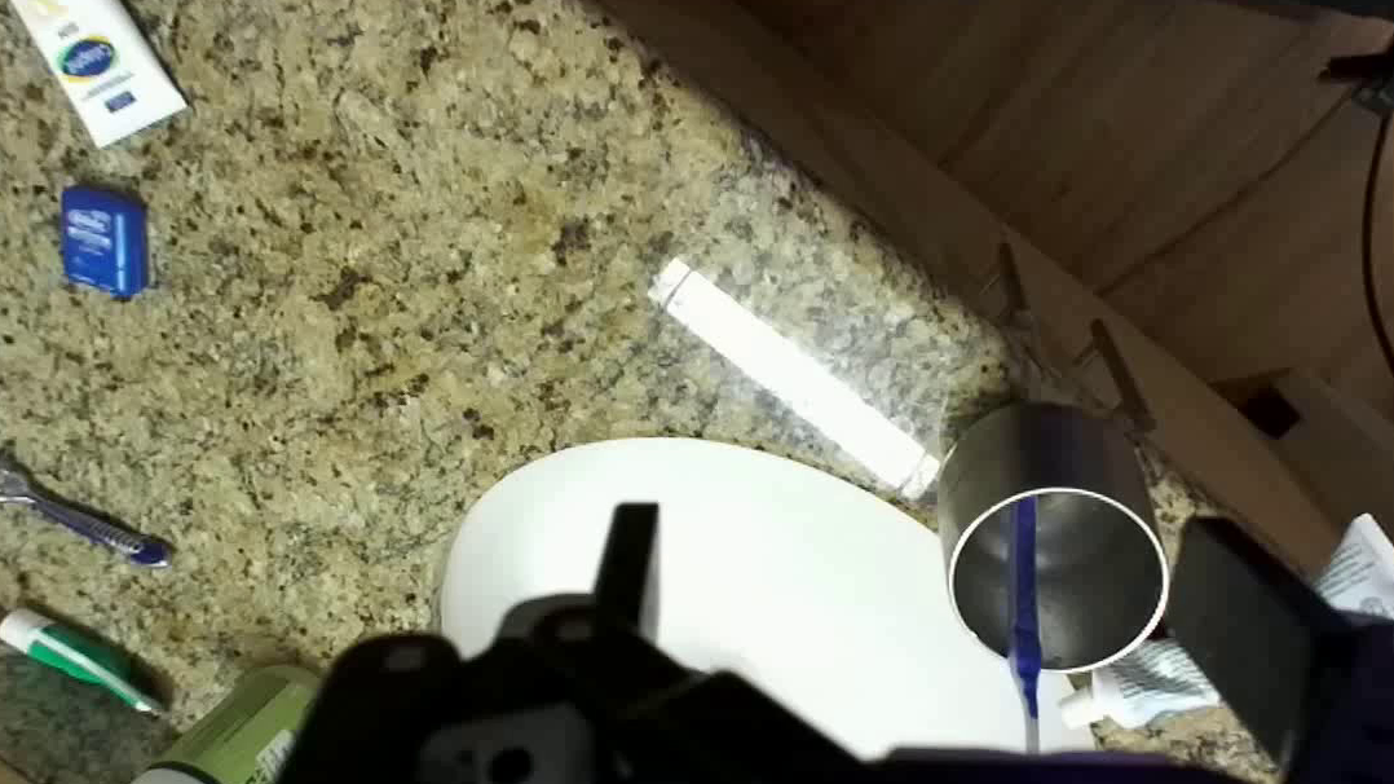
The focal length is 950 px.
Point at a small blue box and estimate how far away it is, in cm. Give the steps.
Position in the image: (105, 217)
Opposite edges: (104, 190), (104, 290)
Span in the image = 290 - 190 = 100 px
Physical span: about 5.3 cm
Distance = focal length * physical span / span in the image = 950 * 5.3 / 100 = 50.4 cm
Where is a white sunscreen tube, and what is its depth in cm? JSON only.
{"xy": [87, 36], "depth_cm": 46.1}
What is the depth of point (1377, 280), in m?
1.175
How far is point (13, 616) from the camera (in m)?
0.629
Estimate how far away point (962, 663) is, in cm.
52.0
